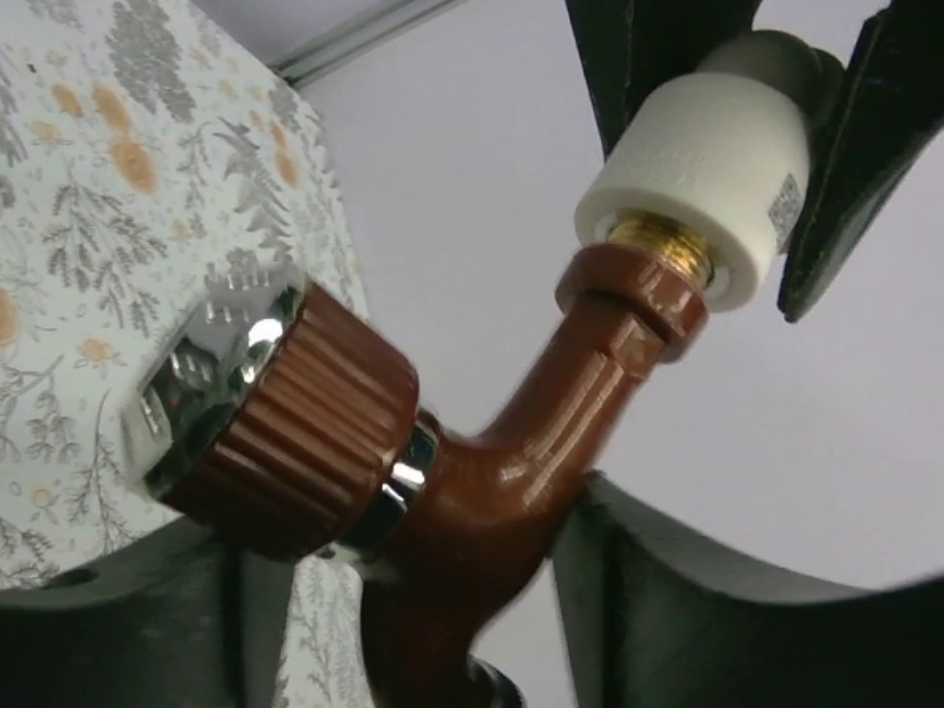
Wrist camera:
With y measured upward from the image's bottom edge, which of the faucet at (279, 423) or the small white cylindrical pipe fitting at (711, 155) comes first when sorting by y ascending?
the faucet
Which side edge of the image does the small white cylindrical pipe fitting at (711, 155) fail to be nearer to than the faucet at (279, 423), right or left?
left
Drawing a vertical line through the faucet at (279, 423), how many of the small white cylindrical pipe fitting at (711, 155) and the faucet at (279, 423) lie strictly to its right in the picture: none or one?
one
